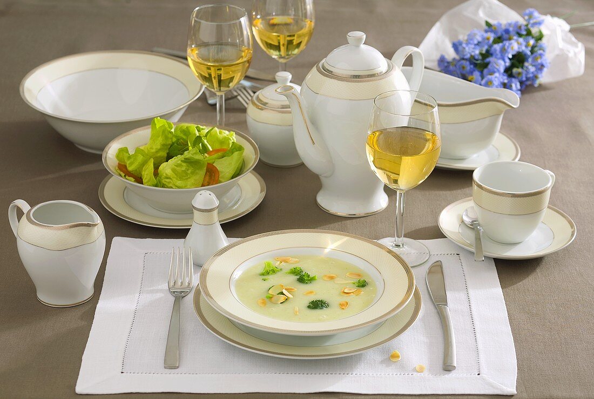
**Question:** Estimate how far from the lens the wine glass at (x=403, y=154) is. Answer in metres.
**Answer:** ~1.085m

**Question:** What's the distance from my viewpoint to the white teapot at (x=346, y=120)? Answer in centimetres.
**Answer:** ~120.2cm

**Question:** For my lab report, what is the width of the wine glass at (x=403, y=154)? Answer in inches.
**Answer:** ~3.0in

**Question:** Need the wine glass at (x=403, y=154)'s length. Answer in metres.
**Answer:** ~0.186m

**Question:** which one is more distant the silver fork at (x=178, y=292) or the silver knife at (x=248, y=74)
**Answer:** The silver knife

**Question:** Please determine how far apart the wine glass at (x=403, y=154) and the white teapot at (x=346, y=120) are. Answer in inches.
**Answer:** ~5.4in

